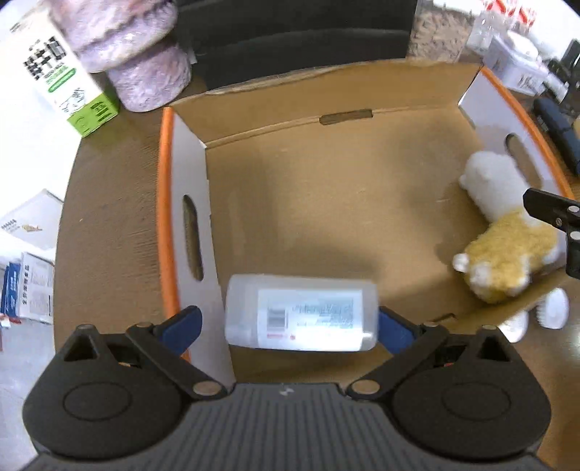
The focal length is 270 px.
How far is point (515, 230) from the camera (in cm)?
15.0
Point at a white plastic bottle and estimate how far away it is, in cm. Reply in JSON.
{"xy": [276, 313], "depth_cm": 13.8}
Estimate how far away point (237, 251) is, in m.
0.222
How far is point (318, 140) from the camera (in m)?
0.249
